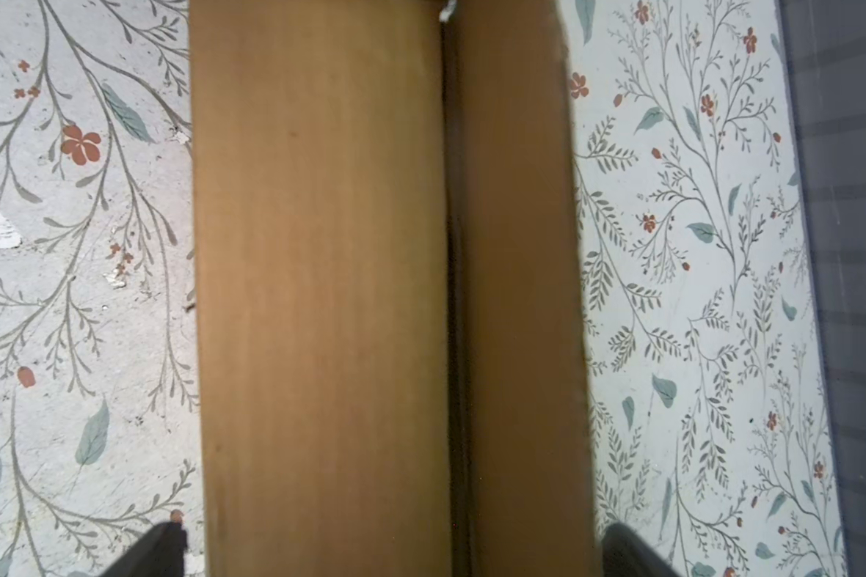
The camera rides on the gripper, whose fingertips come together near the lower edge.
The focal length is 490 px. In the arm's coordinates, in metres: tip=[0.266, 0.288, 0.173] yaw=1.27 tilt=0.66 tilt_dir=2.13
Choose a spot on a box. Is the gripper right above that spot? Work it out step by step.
Box: pixel (324, 295)
Going straight down, the gripper lands at: (383, 535)
Offset right in the image ≈ -0.013 m
Offset up in the image ≈ 0.047 m
Image right, in the arm's axes = (cos(yaw), sin(yaw)) = (cos(1.27), sin(1.27)) = (0.296, 0.955)
Image up, in the arm's axes = (-sin(yaw), cos(yaw)) = (-0.955, 0.296)
Move = offset right × image right + offset up × image up = -0.013 × (0.296, 0.955) + 0.047 × (-0.955, 0.296) = (-0.049, 0.001) m
New position = tip + move = (0.266, 0.288) + (-0.049, 0.001) = (0.217, 0.289) m
Distance to move = √((-0.049)² + 0.001²) = 0.049 m
Lined up (within 0.02 m)? 0.049 ≥ 0.02, so no
